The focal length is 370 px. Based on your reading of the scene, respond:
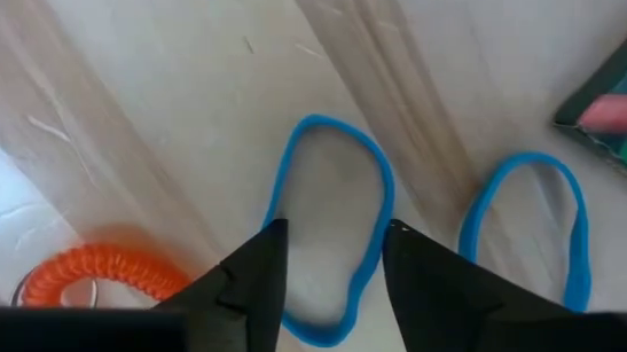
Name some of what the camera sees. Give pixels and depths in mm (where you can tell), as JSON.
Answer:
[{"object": "orange coil", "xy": [96, 272], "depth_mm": 98}, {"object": "blue rubber band", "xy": [332, 243]}]

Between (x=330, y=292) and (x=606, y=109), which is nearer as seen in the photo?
(x=606, y=109)

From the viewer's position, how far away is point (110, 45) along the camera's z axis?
0.083 meters

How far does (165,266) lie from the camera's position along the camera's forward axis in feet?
0.334

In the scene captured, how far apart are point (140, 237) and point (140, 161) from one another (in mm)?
22

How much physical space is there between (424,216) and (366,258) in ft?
0.065

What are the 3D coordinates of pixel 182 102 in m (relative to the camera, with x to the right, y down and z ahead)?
(-0.032, -0.018, 0.088)

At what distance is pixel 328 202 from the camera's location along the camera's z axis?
0.098 metres

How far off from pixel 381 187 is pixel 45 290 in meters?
0.095

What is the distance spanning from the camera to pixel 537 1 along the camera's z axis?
0.084 meters

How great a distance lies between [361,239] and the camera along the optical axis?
103mm

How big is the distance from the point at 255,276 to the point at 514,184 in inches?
2.84

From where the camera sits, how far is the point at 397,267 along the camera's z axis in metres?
0.091

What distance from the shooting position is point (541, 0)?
0.274 ft

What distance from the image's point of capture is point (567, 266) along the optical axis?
0.108 metres

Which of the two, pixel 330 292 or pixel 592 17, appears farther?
pixel 330 292

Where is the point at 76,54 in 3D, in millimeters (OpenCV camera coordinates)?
(-56, -28, 84)
